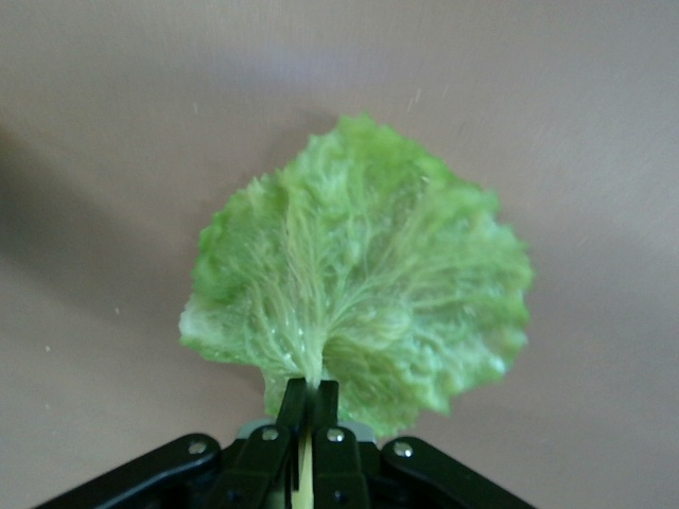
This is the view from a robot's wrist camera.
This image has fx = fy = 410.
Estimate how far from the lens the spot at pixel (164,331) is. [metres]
~0.180 m

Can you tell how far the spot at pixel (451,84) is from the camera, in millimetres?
~139 mm

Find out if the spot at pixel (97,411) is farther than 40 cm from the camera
no

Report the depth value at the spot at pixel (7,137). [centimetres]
~16.2 cm

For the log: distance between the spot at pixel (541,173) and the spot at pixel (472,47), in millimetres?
~49 mm

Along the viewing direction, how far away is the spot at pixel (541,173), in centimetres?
~14.4 cm

